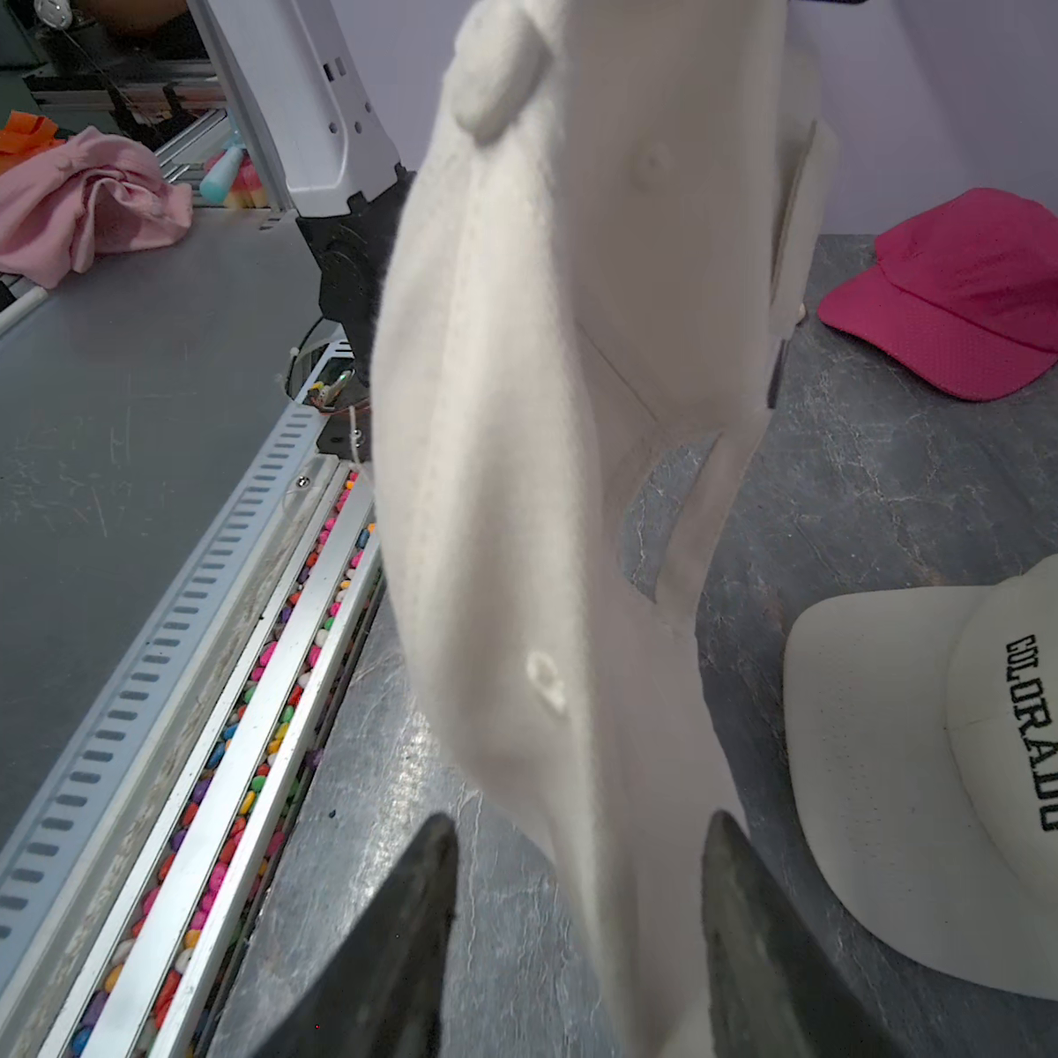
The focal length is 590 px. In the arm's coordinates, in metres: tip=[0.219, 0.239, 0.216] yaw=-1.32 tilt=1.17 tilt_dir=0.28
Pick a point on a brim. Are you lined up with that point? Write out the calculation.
Brim: pixel (916, 872)
Going straight down, the gripper lands at: (574, 853)
Offset right in the picture ≈ 0.145 m
Offset up in the picture ≈ 0.037 m (as if seen from straight overhead; perspective puts the point's pixel below the landing spot)
Picture right, in the arm's axes = (cos(yaw), sin(yaw)) = (cos(-1.32), sin(-1.32)) = (0.248, -0.969)
Picture up, in the arm's axes = (-sin(yaw), cos(yaw)) = (0.969, 0.248)
Move = offset right × picture right + offset up × picture up = 0.145 × (0.248, -0.969) + 0.037 × (0.969, 0.248) = (0.072, -0.131) m
Goal = tip + move = (0.219, 0.239) + (0.072, -0.131) = (0.291, 0.108) m
Distance to move = √(0.072² + (-0.131)²) = 0.149 m
Lined up (within 0.02 m)? 0.149 ≥ 0.02, so no
